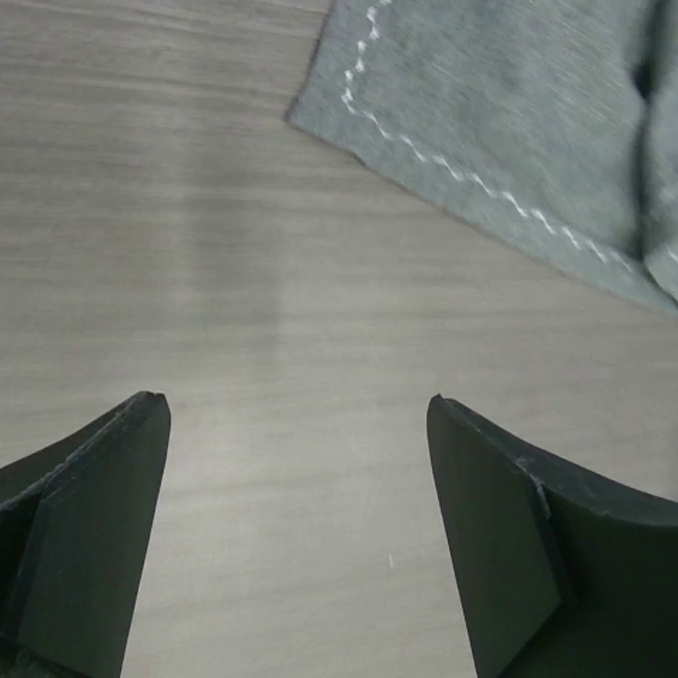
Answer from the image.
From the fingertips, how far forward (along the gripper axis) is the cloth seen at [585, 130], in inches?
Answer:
about 8.0 in
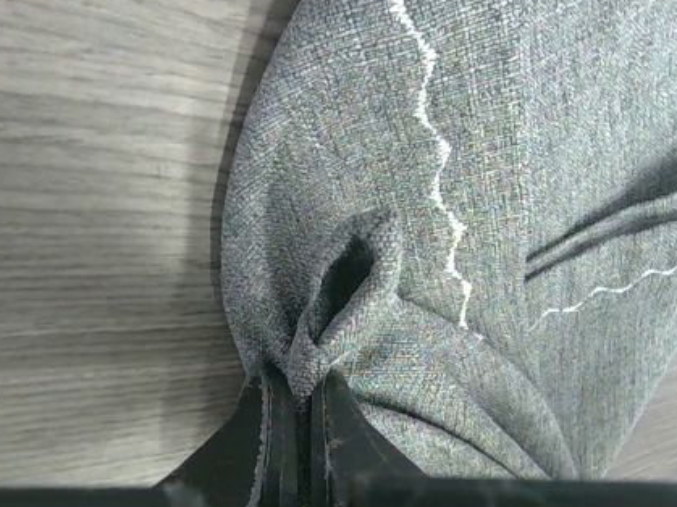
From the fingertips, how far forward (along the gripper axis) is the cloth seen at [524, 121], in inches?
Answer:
about 2.8 in
